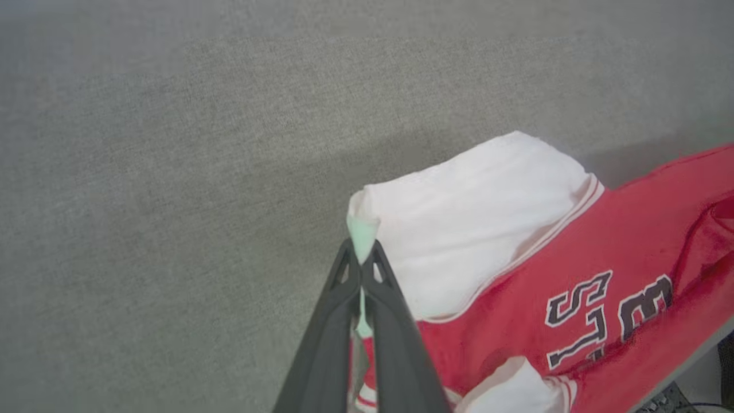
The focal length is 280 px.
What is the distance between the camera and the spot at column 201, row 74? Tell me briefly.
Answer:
210 millimeters.
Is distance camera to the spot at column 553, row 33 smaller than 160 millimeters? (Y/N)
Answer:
N
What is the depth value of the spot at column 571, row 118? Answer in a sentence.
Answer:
The depth is 261 millimeters.
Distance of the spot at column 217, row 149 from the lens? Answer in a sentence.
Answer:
I'd estimate 202 millimeters.
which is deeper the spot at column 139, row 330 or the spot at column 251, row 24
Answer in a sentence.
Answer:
The spot at column 251, row 24 is more distant.
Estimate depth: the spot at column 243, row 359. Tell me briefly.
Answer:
Approximately 186 millimeters.
